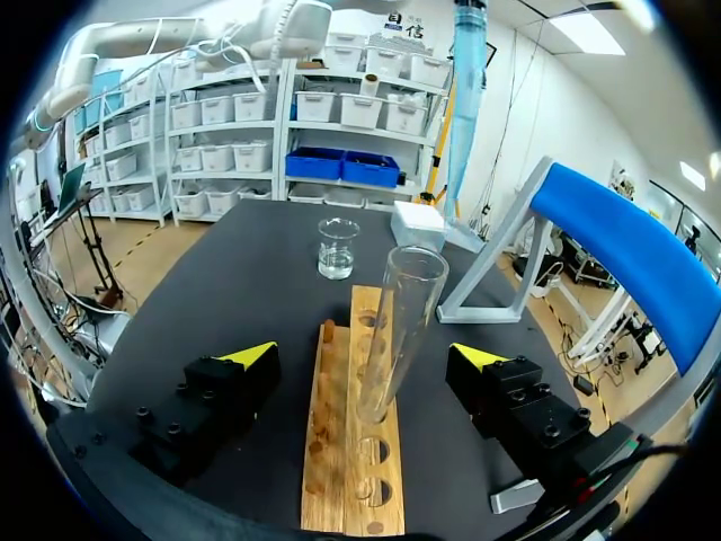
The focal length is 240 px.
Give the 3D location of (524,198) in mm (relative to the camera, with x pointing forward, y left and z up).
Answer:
(233, -192, 78)

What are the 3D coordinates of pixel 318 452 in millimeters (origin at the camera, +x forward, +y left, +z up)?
(157, 41, -167)

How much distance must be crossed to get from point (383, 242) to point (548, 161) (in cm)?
37.0

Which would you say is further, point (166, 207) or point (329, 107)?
point (166, 207)

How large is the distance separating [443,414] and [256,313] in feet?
0.889

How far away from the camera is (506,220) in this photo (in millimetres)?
258

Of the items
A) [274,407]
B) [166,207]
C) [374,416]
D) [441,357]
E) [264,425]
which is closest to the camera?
[374,416]

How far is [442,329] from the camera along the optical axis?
0.327 m

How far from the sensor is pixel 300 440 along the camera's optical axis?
0.176m

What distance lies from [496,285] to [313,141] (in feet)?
6.906

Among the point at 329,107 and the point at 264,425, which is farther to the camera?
the point at 329,107

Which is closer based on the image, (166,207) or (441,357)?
(441,357)

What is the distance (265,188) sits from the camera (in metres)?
1.953

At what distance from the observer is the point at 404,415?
0.213 metres

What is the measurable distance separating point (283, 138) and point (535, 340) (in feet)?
6.011

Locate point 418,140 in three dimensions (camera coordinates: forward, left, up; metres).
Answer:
(1.552, -0.391, 0.904)

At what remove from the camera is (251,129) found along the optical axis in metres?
1.812

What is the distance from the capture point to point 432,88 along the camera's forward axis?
1.305 meters

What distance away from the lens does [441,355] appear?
287 millimetres

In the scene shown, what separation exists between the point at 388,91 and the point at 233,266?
1842 millimetres

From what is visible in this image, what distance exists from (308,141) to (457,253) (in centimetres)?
200.3

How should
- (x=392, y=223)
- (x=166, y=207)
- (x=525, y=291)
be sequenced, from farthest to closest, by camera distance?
(x=166, y=207) > (x=392, y=223) > (x=525, y=291)

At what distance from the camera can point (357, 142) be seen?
2.027 metres
